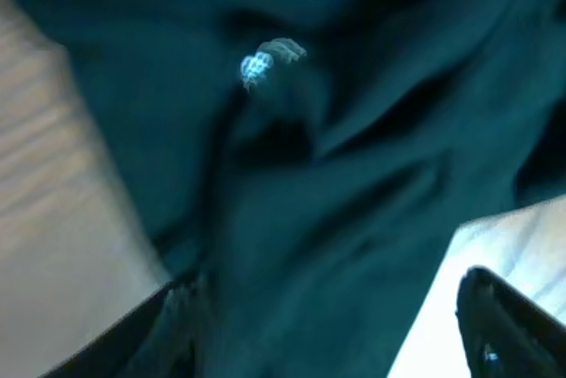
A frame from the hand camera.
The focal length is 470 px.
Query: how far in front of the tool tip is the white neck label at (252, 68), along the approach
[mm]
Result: 168
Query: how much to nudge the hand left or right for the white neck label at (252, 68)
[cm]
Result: left by 4.4
